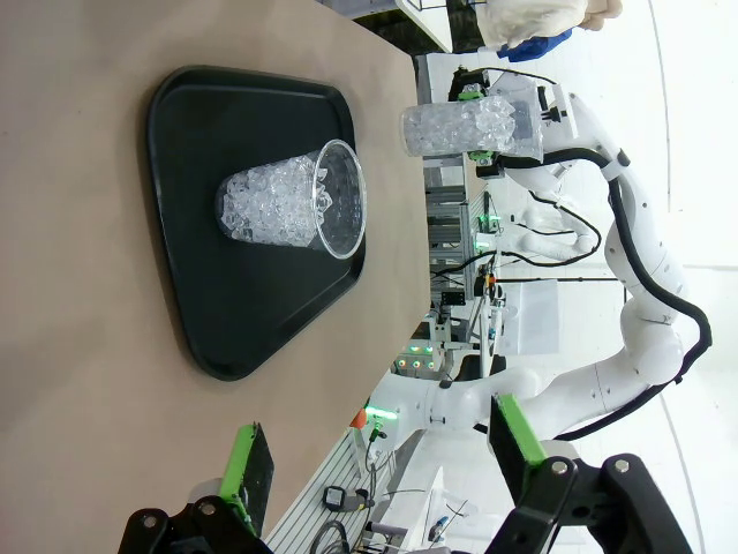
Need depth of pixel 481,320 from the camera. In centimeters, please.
244.2 centimeters.
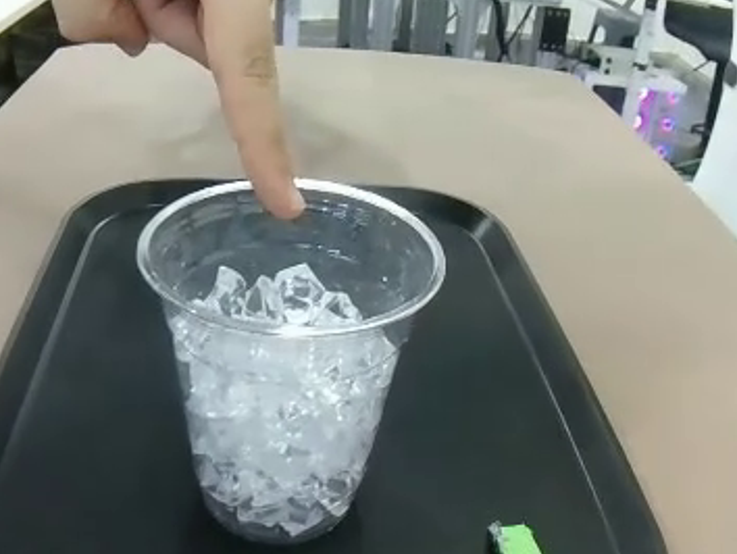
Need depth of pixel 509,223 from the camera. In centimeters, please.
49.9 centimeters.
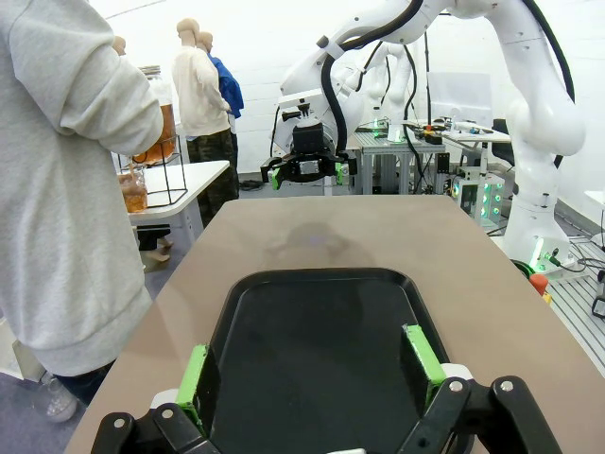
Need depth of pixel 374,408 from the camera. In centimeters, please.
30.1 centimeters.
